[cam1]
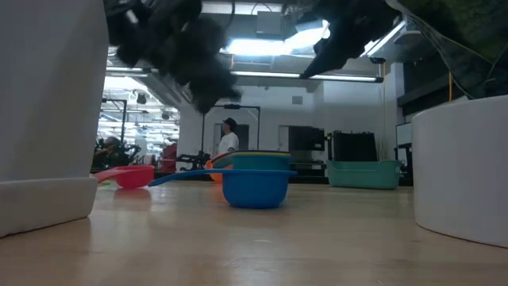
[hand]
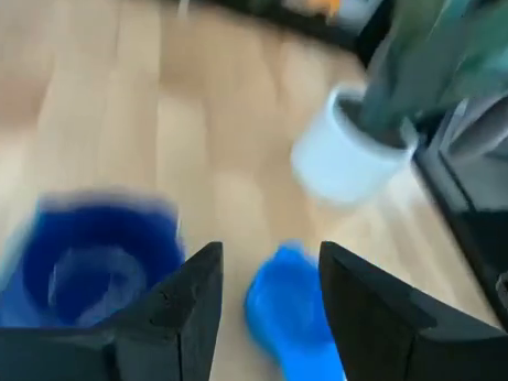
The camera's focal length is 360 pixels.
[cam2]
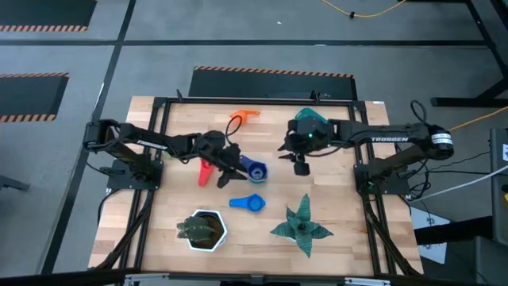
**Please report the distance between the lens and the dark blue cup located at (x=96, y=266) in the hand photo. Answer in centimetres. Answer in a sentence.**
The z-distance from the camera to the dark blue cup located at (x=96, y=266) in the hand photo is 20.7 cm.

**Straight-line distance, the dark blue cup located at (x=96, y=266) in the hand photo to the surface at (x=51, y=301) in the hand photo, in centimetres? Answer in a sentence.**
As the crow flies, the dark blue cup located at (x=96, y=266) in the hand photo to the surface at (x=51, y=301) in the hand photo is 3.2 cm.

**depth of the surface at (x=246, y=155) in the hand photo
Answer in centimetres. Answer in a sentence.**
Seen from the camera, the surface at (x=246, y=155) in the hand photo lies at a depth of 34.8 cm.

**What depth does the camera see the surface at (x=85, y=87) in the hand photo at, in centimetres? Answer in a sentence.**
The camera is separated from the surface at (x=85, y=87) in the hand photo by 31.4 cm.

